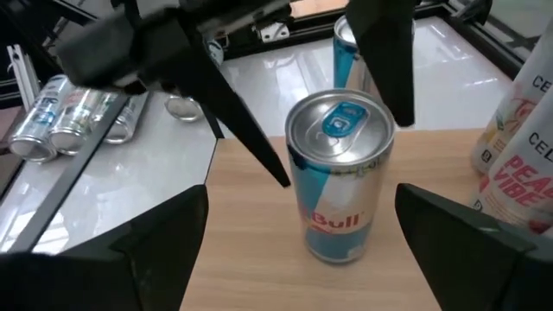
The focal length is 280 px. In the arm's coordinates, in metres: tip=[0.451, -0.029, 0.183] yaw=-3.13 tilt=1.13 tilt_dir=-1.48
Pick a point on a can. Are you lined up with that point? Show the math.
Can: pixel (339, 176)
Where the gripper would land, going straight down: (320, 305)
Offset right in the image ≈ 0.017 m
Offset up in the image ≈ 0.019 m
Image right, in the arm's axes = (cos(yaw), sin(yaw)) = (cos(-3.13), sin(-3.13)) = (-1.000, -0.012)
Image up, in the arm's axes = (-sin(yaw), cos(yaw)) = (0.012, -1.000)
Move = offset right × image right + offset up × image up = 0.017 × (-1.000, -0.012) + 0.019 × (0.012, -1.000) = (-0.017, -0.019) m
Target = tip + move = (0.451, -0.029) + (-0.017, -0.019) = (0.434, -0.048) m
Length of the move = √((-0.017)² + (-0.019)²) = 0.025 m
Lined up (within 0.02 m)? 0.025 ≥ 0.02, so no
